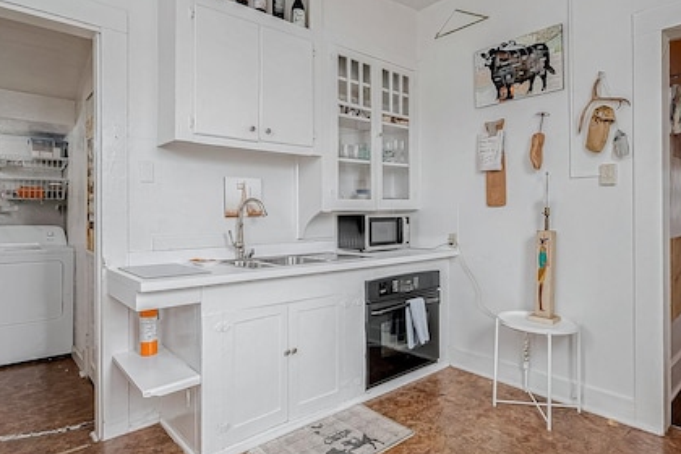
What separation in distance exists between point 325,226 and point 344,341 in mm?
948

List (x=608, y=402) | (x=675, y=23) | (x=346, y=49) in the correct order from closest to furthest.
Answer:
1. (x=675, y=23)
2. (x=608, y=402)
3. (x=346, y=49)

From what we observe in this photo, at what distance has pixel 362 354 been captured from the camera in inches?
108

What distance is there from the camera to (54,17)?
220cm

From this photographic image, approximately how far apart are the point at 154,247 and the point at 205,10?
4.42ft

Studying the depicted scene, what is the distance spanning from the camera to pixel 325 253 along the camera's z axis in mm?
3246

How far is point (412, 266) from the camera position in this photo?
9.96ft

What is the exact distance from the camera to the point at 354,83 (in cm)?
309

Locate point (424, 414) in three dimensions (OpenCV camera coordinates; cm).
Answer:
(49, 107, 259)

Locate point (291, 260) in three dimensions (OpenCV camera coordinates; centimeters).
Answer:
(-32, 21, 291)

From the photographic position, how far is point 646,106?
225 cm

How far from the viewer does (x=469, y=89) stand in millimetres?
3135

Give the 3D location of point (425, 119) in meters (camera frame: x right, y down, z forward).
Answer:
(0.69, -0.87, 3.45)

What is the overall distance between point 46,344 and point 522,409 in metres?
3.67

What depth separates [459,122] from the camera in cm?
321

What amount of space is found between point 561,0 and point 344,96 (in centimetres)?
150

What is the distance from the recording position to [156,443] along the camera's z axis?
2.37 meters

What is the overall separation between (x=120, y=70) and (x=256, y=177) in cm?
101

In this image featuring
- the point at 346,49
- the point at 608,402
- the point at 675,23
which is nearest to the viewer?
the point at 675,23

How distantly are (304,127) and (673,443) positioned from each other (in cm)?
262

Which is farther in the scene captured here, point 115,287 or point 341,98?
point 341,98

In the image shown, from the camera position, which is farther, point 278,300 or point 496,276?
point 496,276

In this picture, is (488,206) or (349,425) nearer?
(349,425)
